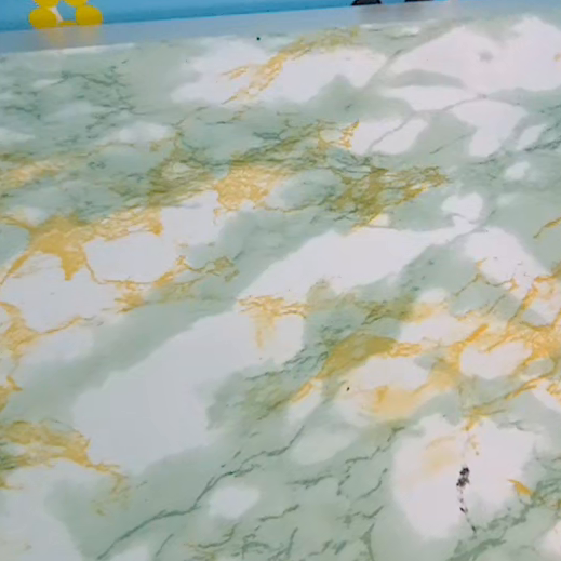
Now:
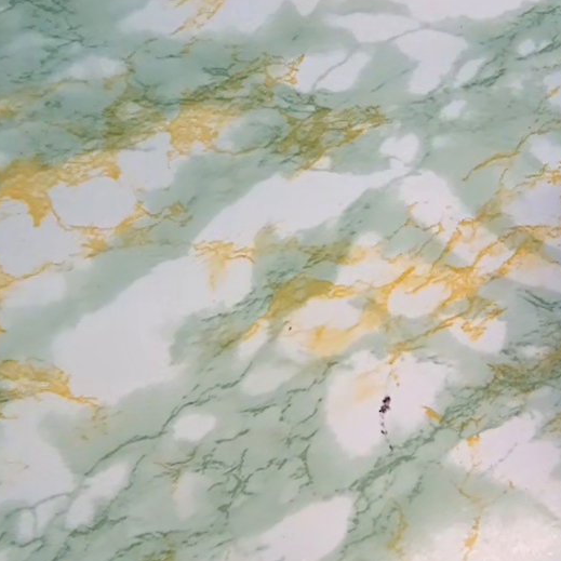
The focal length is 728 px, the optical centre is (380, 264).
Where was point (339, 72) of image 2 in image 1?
[396, 137]
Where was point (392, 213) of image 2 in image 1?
[459, 269]
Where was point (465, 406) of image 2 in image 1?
[560, 480]
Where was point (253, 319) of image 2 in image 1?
[305, 378]
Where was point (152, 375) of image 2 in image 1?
[187, 440]
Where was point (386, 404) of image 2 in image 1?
[464, 477]
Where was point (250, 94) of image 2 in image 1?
[302, 156]
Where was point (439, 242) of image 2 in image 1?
[513, 299]
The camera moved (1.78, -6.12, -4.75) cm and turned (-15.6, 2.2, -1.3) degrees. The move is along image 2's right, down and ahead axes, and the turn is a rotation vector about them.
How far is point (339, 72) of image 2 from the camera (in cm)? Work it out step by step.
Match in image 1: (396, 137)
Lens distortion: small, but non-square pixels can throw off triangulation
Depth ≈ 38.5 cm
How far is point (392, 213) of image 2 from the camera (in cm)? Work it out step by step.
Match in image 1: (459, 269)
Lens distortion: small
Without the rotation = (459, 269) rotated by (15.6, -2.2, 1.3) degrees = (435, 68)
Shift in y = 68 - 213 = -145 px
Pixels from centre = 68 - 264 = -196 px
Depth = (focal length · move down - pixels from centre · move ahead) / shift = (728 · (-6.12) - (-196) · (-4.75)) / (-145) = (-4455.36 - 931) / (-145) = -5386.36 / (-145) = 37.1 cm
